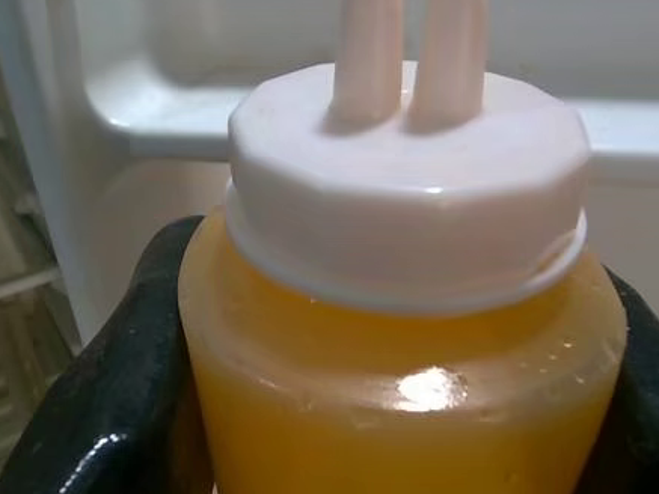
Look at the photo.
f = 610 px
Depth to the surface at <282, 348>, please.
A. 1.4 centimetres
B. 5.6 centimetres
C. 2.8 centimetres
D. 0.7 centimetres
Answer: B
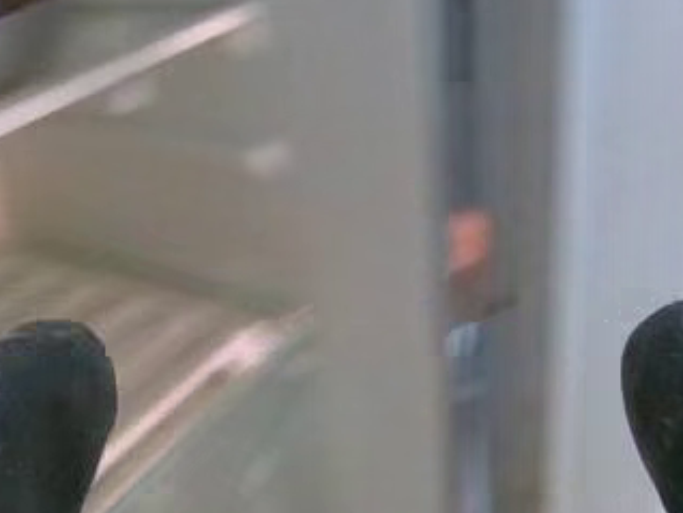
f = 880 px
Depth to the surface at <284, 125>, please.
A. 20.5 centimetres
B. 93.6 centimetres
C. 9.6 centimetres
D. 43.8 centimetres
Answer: D
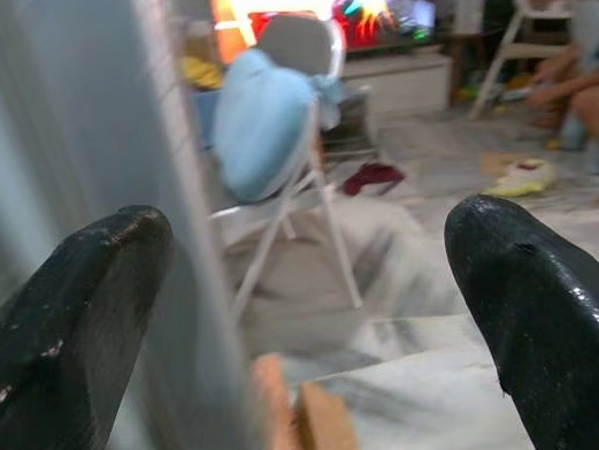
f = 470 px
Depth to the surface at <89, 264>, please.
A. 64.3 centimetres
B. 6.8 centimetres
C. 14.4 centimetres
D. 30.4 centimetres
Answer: B
